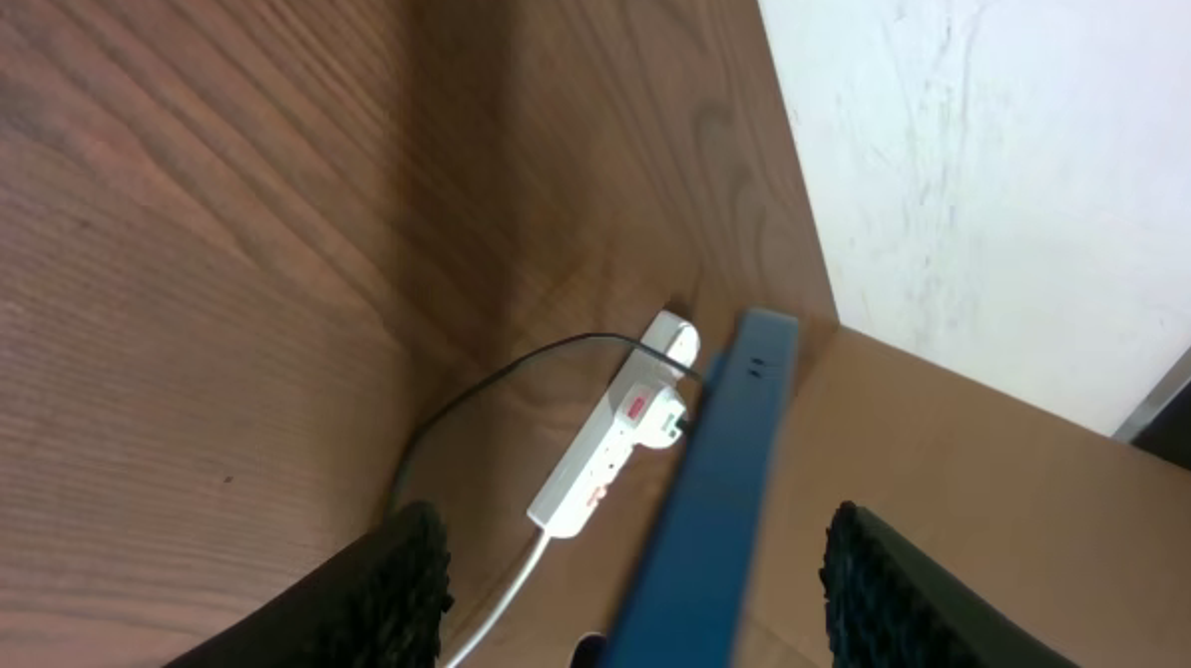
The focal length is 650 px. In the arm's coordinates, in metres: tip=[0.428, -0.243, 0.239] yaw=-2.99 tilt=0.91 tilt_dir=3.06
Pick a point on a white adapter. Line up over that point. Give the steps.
White adapter: at (635, 415)
Where the gripper would land: (74, 133)
Error right in the image ≈ 0.237 m
Error up in the image ≈ -0.290 m
Image right, in the arm's axes = (cos(yaw), sin(yaw)) = (cos(-2.99), sin(-2.99)) = (-0.989, -0.151)
Image up, in the arm's axes = (-sin(yaw), cos(yaw)) = (0.151, -0.989)
Move = error right · image right + error up · image up = 0.237 · (-0.989, -0.151) + (-0.290) · (0.151, -0.989) = (-0.278, 0.251) m
New position = tip + move = (0.428, -0.243) + (-0.278, 0.251) = (0.150, 0.008) m
Distance to move = √((-0.278)² + 0.251²) = 0.375 m
Lined up already (within 0.02 m)? 0.375 ≥ 0.02, so no
